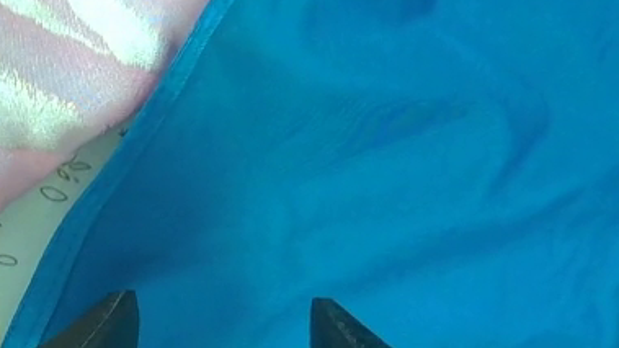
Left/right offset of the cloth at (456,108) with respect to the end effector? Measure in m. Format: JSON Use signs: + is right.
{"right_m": 0.070}
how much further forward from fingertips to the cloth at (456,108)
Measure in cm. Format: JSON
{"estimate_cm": 7.0}
